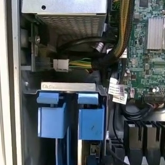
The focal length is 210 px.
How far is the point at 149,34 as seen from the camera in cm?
28.8

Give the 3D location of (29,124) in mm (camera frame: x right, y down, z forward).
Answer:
(-46, 36, 175)

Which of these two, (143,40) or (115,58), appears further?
(143,40)

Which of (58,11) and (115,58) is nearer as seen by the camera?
(58,11)

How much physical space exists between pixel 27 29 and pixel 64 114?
78 mm

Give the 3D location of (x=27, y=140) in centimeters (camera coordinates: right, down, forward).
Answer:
(-4.7, 4.9, 17.1)

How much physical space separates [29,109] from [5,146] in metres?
0.21

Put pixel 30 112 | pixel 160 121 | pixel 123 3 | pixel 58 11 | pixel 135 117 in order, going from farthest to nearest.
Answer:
1. pixel 135 117
2. pixel 160 121
3. pixel 123 3
4. pixel 30 112
5. pixel 58 11

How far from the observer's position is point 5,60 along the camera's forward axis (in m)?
0.33

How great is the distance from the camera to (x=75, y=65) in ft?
0.75

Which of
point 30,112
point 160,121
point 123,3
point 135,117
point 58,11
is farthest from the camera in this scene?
point 135,117

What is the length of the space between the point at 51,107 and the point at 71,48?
129mm

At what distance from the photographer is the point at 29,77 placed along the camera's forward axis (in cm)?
17.4

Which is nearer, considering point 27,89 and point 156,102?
point 27,89

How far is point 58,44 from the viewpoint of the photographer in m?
0.24

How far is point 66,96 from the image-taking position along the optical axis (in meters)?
0.18

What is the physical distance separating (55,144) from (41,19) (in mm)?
116

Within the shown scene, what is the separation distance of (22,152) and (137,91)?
0.20 m

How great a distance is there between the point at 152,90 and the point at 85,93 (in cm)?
16.5

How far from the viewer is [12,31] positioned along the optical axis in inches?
6.04

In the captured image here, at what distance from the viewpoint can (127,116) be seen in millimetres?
296

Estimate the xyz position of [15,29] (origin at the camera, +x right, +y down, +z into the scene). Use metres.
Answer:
(-0.049, -0.038, 0.153)

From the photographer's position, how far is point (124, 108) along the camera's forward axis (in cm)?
30.3
